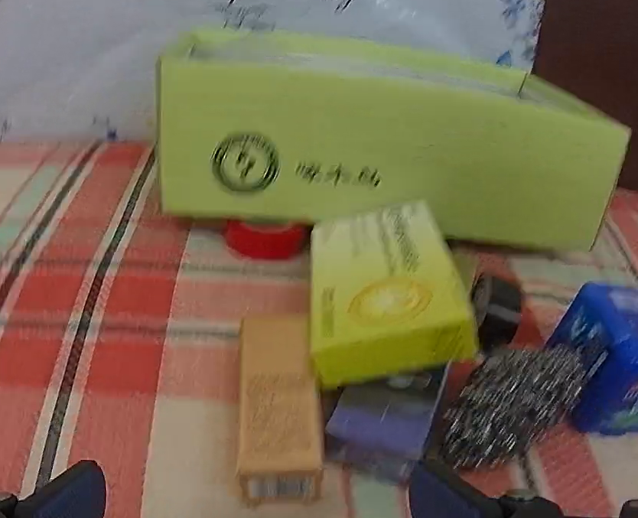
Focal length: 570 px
The surface at 555,40 appears at a camera distance of 42.9 centimetres.
The range from the camera to the surface at 532,197 is 32.5 centimetres.
The surface at 288,33 has a depth from the camera of 41.2 centimetres.
Along the camera's viewing axis, the surface at 502,48 is 43.2 centimetres out.
